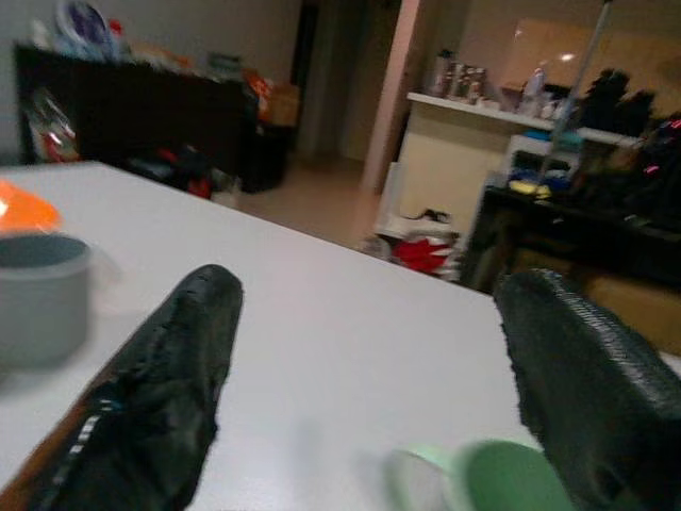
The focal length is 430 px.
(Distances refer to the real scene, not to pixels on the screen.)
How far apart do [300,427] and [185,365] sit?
0.914ft

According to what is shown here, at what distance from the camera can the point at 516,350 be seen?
91 millimetres

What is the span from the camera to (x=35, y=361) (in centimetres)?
32.0

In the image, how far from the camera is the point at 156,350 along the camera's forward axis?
6.4cm

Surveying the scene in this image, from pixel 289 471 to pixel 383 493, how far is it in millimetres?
63

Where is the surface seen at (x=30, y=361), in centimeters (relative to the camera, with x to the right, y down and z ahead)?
(-23.1, 8.2, 31.8)

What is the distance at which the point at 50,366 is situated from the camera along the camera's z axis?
0.324 meters

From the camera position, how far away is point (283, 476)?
11.04 inches

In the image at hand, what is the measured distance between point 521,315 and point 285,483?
0.243 metres

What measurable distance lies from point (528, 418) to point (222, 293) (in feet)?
0.218

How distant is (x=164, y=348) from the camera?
0.065 metres

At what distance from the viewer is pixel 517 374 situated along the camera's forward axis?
9.2 cm

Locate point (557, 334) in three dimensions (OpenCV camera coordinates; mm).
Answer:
(37, 14, 74)

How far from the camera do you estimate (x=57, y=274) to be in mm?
307

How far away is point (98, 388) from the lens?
60 millimetres

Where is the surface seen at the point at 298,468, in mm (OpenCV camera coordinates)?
(-29, 146, 288)

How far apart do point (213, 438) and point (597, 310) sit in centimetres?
6.9

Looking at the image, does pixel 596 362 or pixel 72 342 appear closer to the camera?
pixel 596 362

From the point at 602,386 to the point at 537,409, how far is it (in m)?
0.021
